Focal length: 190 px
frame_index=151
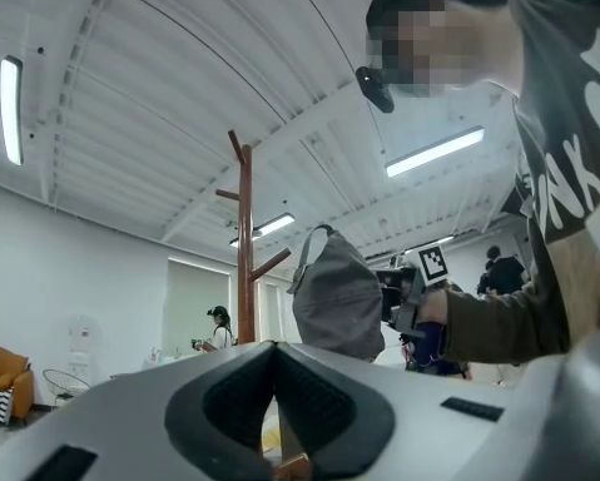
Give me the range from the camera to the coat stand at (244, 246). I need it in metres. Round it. The depth is 0.4 m.
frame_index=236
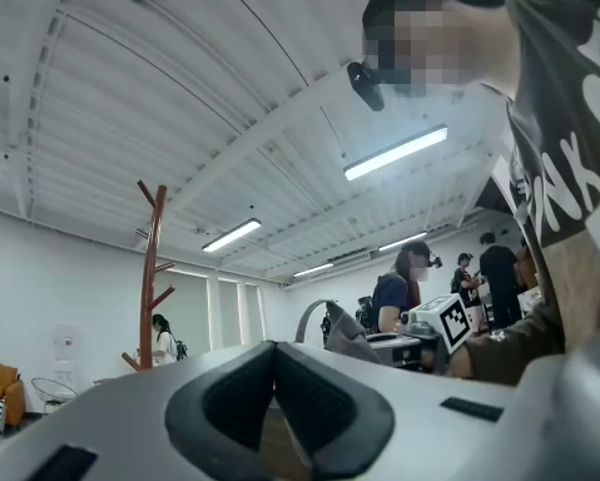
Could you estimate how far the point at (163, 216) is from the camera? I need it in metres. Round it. It's 2.1 m away.
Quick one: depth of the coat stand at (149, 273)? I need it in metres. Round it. 0.4 m, roughly.
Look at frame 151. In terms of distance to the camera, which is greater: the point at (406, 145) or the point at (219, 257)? I'd go with the point at (219, 257).
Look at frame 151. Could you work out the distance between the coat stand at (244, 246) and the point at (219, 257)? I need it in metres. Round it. Roughly 3.7 m.
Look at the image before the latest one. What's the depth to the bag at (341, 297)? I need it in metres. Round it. Depth: 0.2 m.
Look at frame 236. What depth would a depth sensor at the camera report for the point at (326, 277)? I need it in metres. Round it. Close to 4.9 m.
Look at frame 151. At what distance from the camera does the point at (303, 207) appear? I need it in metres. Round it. Roughly 2.9 m from the viewpoint.
